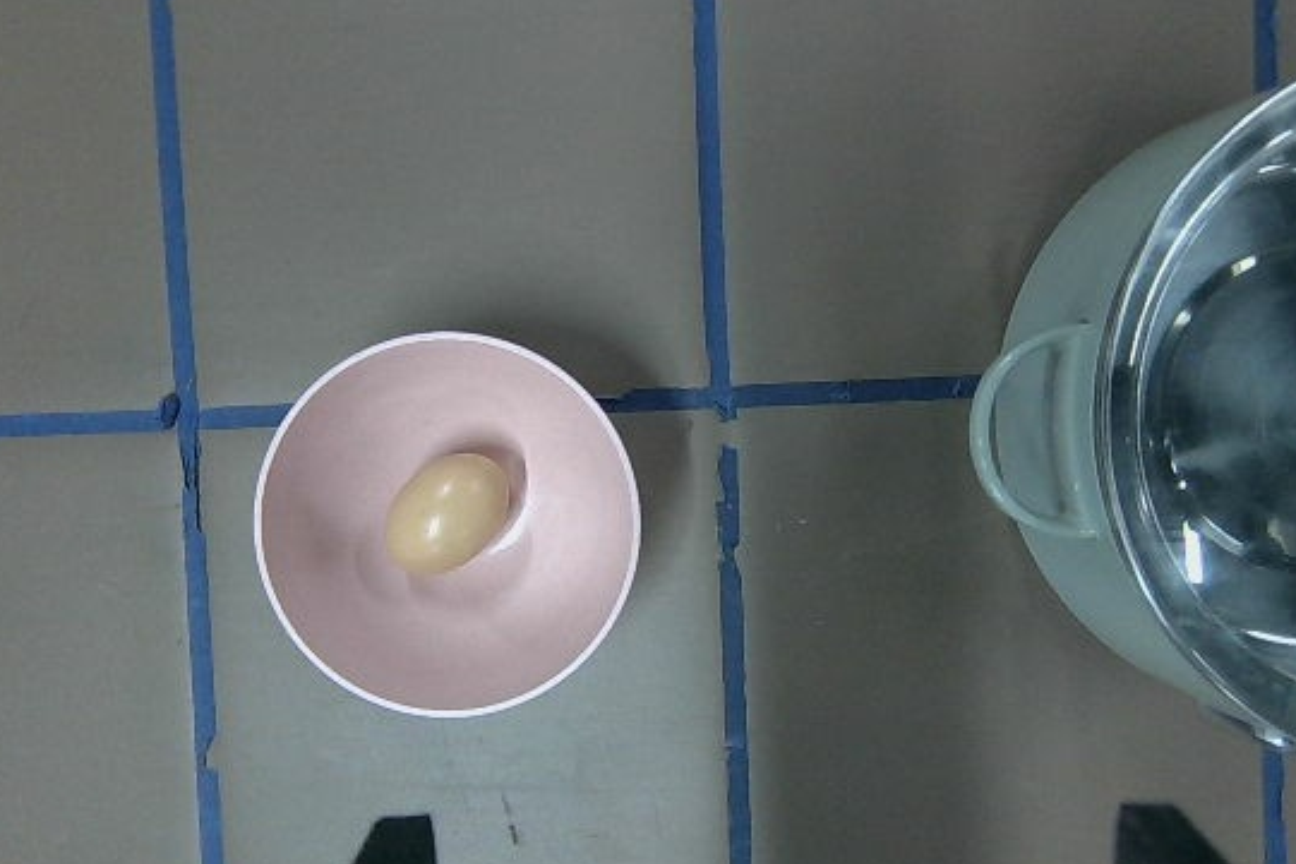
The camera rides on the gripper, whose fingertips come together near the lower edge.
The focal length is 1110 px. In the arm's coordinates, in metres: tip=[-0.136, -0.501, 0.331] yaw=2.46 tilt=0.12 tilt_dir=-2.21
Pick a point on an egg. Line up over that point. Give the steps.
Egg: at (447, 510)
Going straight down, the gripper lands at: (720, 572)
Offset right in the picture ≈ -0.112 m
Offset up in the picture ≈ 0.033 m
Picture right, in the arm's axes = (cos(yaw), sin(yaw)) = (cos(2.46), sin(2.46)) = (-0.777, 0.630)
Picture up, in the arm's axes = (-sin(yaw), cos(yaw)) = (-0.630, -0.777)
Move = offset right * picture right + offset up * picture up = -0.112 * (-0.777, 0.630) + 0.033 * (-0.630, -0.777) = (0.066, -0.096) m
Target = tip + move = (-0.136, -0.501) + (0.066, -0.096) = (-0.070, -0.597) m
Length of the move = sqrt(0.066^2 + (-0.096)^2) = 0.116 m
Already lined up (within 0.02 m)? 0.116 >= 0.02, so no
